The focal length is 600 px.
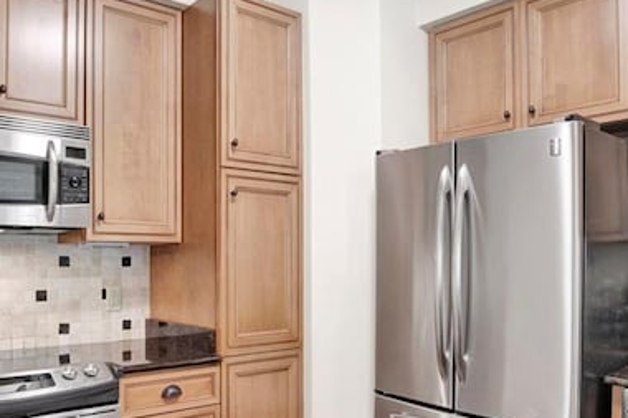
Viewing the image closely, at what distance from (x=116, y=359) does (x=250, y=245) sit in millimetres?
761

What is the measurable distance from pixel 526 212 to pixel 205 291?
4.30 feet

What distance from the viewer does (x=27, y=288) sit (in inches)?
98.0

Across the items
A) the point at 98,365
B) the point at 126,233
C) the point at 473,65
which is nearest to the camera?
the point at 98,365

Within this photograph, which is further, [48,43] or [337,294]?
[337,294]

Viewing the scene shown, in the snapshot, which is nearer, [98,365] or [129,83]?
[98,365]

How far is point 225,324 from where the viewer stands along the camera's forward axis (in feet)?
8.21

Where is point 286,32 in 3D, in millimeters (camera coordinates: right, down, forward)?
(-138, -821, 2890)

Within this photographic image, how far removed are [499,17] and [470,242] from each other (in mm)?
1176

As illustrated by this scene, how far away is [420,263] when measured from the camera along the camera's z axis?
97.6 inches

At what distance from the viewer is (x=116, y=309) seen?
279 cm

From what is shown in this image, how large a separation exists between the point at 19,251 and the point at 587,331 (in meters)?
2.25

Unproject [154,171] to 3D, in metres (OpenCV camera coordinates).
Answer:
(-0.72, -0.17, 2.64)

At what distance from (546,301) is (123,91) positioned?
1.87 m

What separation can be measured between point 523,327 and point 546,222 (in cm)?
37

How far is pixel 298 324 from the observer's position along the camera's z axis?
110 inches

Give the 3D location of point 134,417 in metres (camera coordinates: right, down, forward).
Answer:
(-0.68, 0.80, 2.16)

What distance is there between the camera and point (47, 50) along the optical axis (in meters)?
2.36

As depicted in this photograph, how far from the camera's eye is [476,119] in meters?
2.98

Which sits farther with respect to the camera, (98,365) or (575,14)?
(575,14)

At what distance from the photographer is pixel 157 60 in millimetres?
2710

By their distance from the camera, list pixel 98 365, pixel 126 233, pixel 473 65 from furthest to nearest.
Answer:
pixel 473 65
pixel 126 233
pixel 98 365

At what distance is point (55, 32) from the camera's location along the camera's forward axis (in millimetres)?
2390
